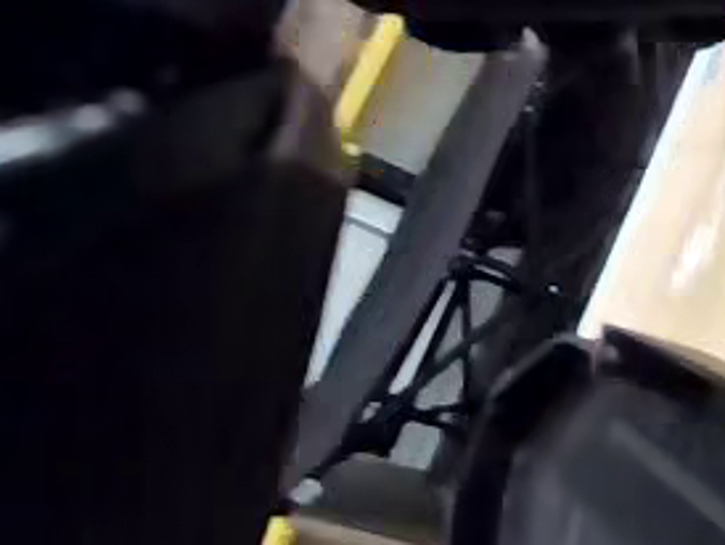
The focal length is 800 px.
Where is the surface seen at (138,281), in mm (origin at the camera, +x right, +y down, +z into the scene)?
(-14, 0, 58)

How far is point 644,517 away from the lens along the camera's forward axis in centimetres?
26.9

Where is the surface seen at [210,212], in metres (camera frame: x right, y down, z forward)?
(-0.010, -0.004, 0.060)

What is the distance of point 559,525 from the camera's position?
31.9 cm

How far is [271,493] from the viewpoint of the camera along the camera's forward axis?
79 millimetres

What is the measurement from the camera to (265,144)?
0.06 meters

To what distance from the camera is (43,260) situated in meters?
0.05

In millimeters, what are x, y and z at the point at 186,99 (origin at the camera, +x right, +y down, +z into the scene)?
(-11, -11, 56)

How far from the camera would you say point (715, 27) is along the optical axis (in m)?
0.08

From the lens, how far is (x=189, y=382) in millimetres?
65

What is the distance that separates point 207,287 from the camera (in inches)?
2.44

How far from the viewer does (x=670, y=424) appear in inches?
10.54
